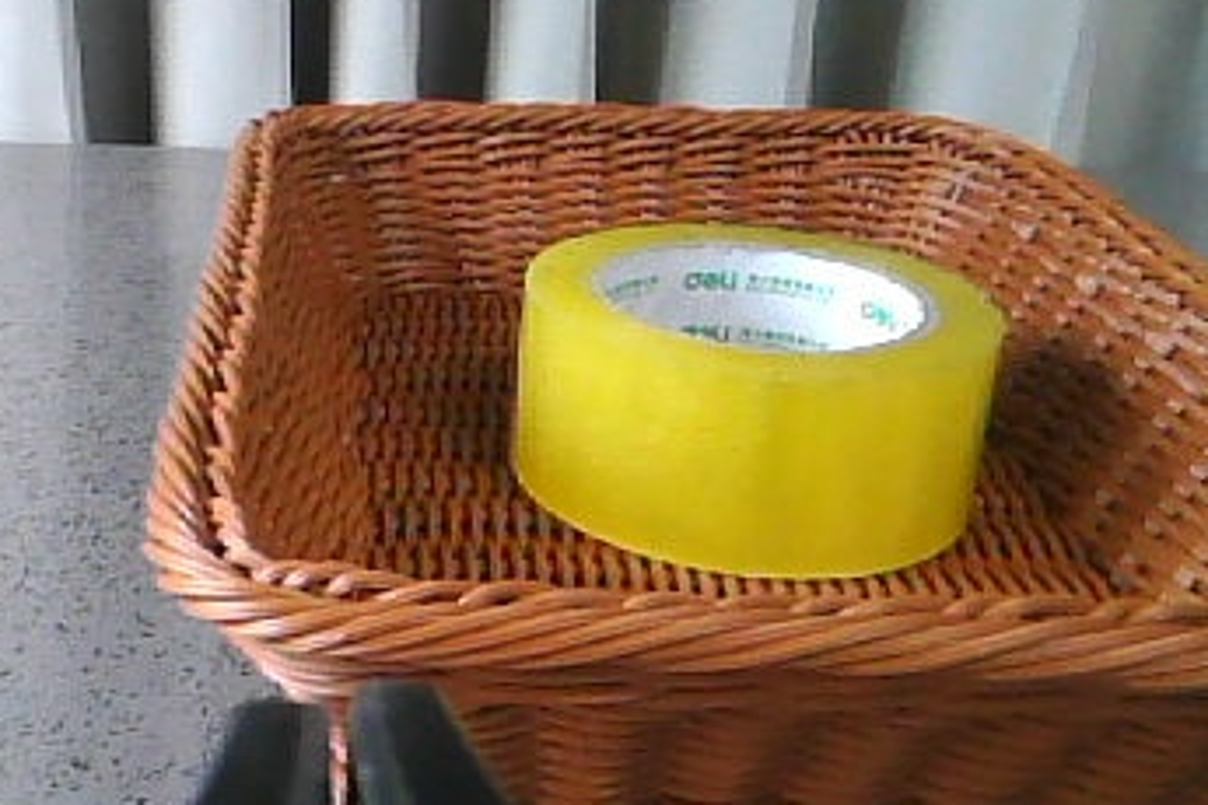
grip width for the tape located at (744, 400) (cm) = 10.6
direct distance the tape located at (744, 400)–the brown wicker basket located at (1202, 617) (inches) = 4.8
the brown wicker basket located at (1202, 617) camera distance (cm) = 25.6
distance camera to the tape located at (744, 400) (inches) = 14.4
